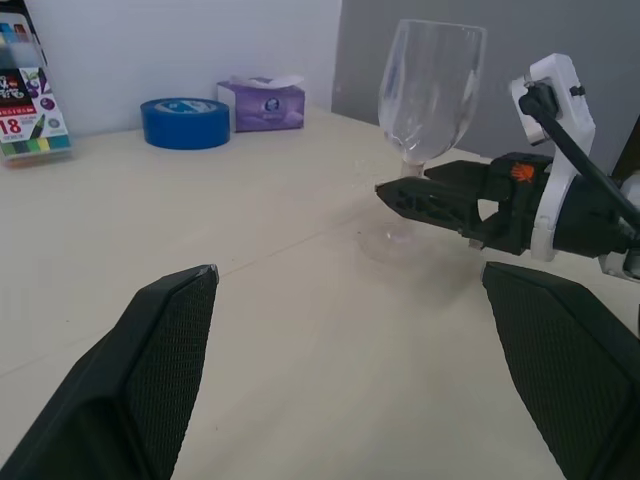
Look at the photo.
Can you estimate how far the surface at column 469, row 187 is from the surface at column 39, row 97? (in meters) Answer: Just about 0.45 m.
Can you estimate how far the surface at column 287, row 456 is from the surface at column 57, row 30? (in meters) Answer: Just about 0.55 m.
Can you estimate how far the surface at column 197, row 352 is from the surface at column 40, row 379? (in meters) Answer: Just about 0.17 m.
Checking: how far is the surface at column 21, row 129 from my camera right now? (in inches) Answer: 16 in or so.
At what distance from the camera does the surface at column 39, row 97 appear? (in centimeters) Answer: It's 43 cm away.
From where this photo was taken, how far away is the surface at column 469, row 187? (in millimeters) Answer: Roughly 269 mm.
